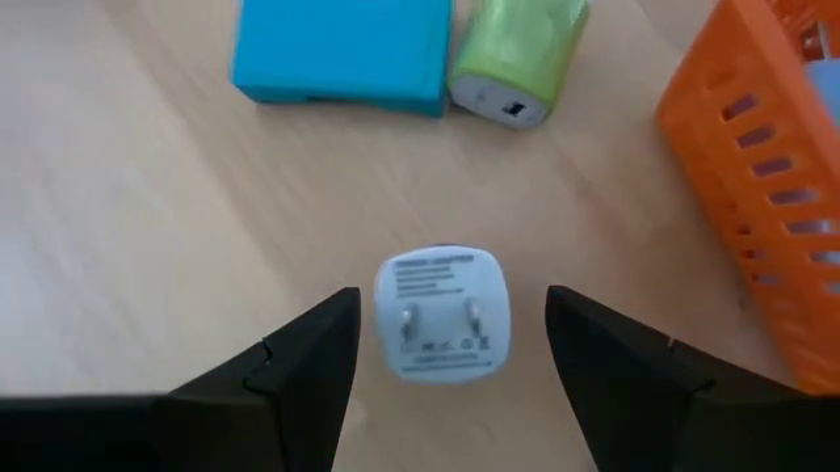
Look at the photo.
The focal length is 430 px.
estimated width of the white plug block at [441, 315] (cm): 2.9
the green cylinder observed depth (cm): 10.4
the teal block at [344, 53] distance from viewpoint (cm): 12.1
